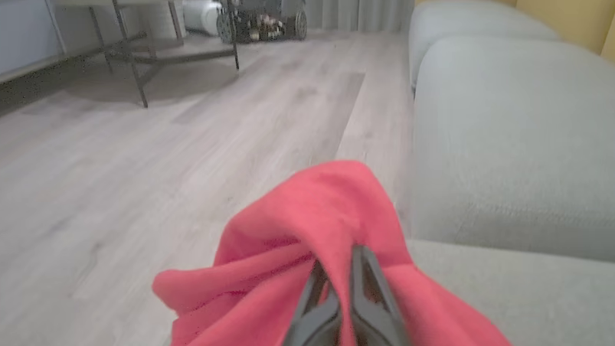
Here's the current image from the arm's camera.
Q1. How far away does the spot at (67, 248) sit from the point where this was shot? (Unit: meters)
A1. 0.97 meters

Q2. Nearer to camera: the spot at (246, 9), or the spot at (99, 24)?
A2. the spot at (99, 24)

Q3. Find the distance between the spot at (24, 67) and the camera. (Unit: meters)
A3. 1.90 meters

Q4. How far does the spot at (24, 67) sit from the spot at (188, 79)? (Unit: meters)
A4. 0.74 meters

